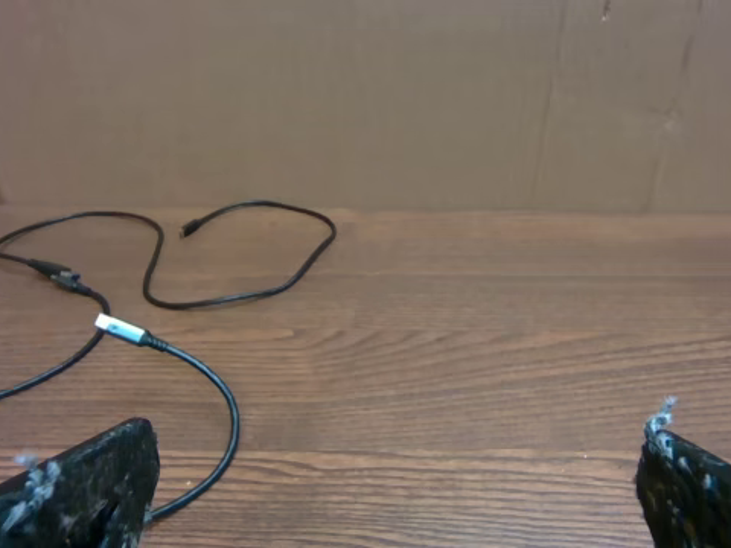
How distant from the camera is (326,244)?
53.6 centimetres

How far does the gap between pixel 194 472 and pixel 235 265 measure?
0.816ft

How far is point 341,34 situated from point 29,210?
1.448ft

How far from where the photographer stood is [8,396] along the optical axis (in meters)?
0.356

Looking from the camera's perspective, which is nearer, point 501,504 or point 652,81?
point 501,504

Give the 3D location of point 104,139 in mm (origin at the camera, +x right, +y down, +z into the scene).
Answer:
(-310, -161, 615)

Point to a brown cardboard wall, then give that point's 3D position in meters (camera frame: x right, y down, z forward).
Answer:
(404, 92), at (0.045, -0.206, 0.559)

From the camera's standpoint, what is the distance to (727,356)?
35.9 cm

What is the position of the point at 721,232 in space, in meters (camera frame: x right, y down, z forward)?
(0.417, -0.049, 0.544)

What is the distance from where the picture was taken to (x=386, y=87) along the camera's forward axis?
0.558 metres

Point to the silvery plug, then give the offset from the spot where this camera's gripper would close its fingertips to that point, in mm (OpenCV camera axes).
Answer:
[122,331], offset (-158, 2, 227)

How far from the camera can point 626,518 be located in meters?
0.252

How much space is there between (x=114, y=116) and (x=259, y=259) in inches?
10.42

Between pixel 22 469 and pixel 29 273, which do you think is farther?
pixel 29 273

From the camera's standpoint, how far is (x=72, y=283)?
475mm

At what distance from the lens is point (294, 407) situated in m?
0.335

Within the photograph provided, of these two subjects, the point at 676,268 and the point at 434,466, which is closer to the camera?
the point at 434,466

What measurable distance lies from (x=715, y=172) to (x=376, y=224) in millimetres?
421

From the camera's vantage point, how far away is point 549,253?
51.2 cm
